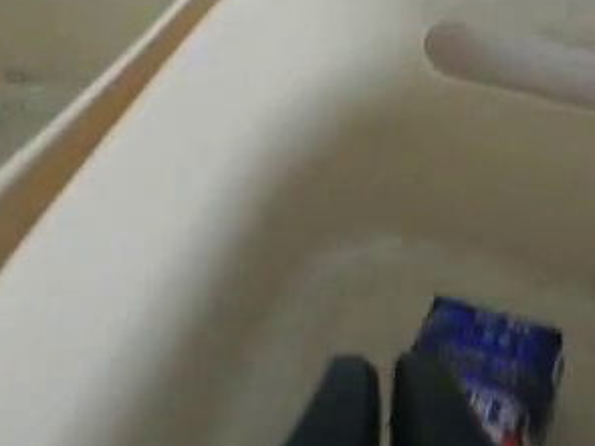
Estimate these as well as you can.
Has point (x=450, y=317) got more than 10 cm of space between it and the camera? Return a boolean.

true

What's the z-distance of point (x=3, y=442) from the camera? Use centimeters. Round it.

Depth: 23 cm.

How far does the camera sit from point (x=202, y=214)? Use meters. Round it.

Its depth is about 0.30 m.

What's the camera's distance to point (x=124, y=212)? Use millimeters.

Depth: 262 mm.

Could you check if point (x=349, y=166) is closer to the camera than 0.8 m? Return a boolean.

true

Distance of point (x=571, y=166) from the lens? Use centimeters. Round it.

Depth: 33 cm.

